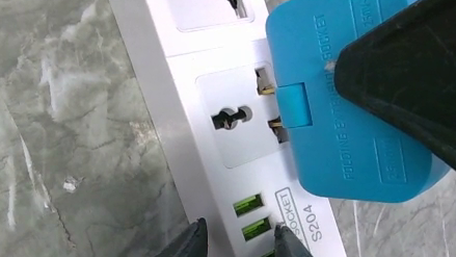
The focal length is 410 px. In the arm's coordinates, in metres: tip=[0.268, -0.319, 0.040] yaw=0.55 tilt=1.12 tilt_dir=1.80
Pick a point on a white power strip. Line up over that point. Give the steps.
White power strip: at (196, 44)
Spot straight below the gripper: (240, 233)
Gap right in the image ≈ -0.022 m
Gap up in the image ≈ 0.064 m
Image right, in the arm's axes = (cos(yaw), sin(yaw)) = (cos(0.55), sin(0.55)) = (0.853, 0.523)
Image up, in the arm's axes = (-sin(yaw), cos(yaw)) = (-0.523, 0.853)
Move = gap right × image right + gap up × image up = -0.022 × (0.853, 0.523) + 0.064 × (-0.523, 0.853) = (-0.052, 0.043) m
Goal = tip + move = (0.268, -0.319) + (-0.052, 0.043) = (0.216, -0.276) m
Length of the move = √((-0.052)² + 0.043²) = 0.067 m
Lined up before the move (within 0.02 m)? 0.067 ≥ 0.02, so no
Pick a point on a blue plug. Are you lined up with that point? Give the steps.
Blue plug: at (351, 156)
Spot straight below the gripper: (240, 233)
Gap right in the image ≈ 0.014 m
Gap up in the image ≈ 0.022 m
Image right, in the arm's axes = (cos(yaw), sin(yaw)) = (cos(0.55), sin(0.55)) = (0.853, 0.523)
Image up, in the arm's axes = (-sin(yaw), cos(yaw)) = (-0.523, 0.853)
Move = gap right × image right + gap up × image up = 0.014 × (0.853, 0.523) + 0.022 × (-0.523, 0.853) = (0.000, 0.026) m
Goal = tip + move = (0.268, -0.319) + (0.000, 0.026) = (0.268, -0.293) m
Length of the move = √(0.000² + 0.026²) = 0.026 m
Lined up (within 0.02 m)? 0.026 ≥ 0.02, so no
